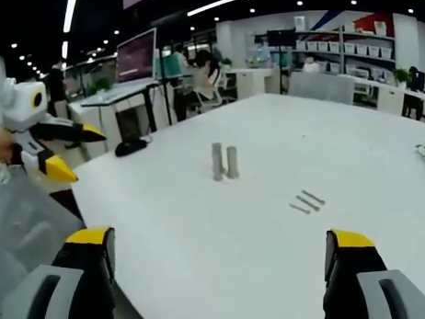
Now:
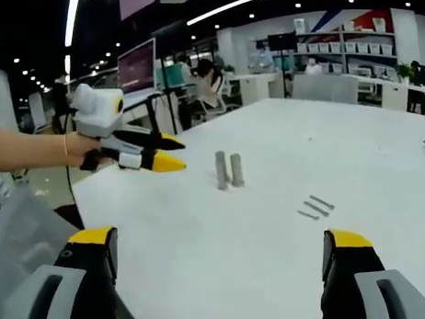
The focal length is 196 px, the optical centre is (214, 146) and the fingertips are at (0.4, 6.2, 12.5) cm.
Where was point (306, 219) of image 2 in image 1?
[298, 213]
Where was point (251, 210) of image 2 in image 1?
[245, 201]
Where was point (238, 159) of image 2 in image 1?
[234, 151]
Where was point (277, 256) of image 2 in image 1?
[270, 247]
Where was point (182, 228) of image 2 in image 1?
[178, 216]
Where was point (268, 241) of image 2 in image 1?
[261, 231]
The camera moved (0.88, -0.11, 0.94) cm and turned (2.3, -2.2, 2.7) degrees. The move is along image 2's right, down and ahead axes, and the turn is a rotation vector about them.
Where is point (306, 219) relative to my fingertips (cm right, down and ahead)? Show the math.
Match in image 1: (298, 213)
Lens distortion: too large to triangulate
Depth ≈ 26.5 cm
Right of the camera ≈ 14.4 cm
Down from the camera ≈ 11.4 cm
From the fingertips = (right, down, depth) - fingertips = (14.4, 11.4, 26.5) - (0.4, 6.2, 12.5) = (14.0, 5.2, 14.0) cm
Would the fingertips close on that exact spot? no
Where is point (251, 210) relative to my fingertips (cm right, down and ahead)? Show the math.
Match in image 1: (245, 201)
Lens distortion: small
Without the rotation = (245, 201) rotated by (-2.3, 2.2, -2.7) degrees = (256, 208)
Disparity in x = 256 - 251 = 5 px, too small to triangulate
Depth ≈ 31.4 cm
Right of the camera ≈ 6.3 cm
Down from the camera ≈ 10.7 cm
From the fingertips = (right, down, depth) - fingertips = (6.3, 10.7, 31.4) - (0.4, 6.2, 12.5) = (5.9, 4.5, 18.9) cm
Would the fingertips close on that exact spot? no
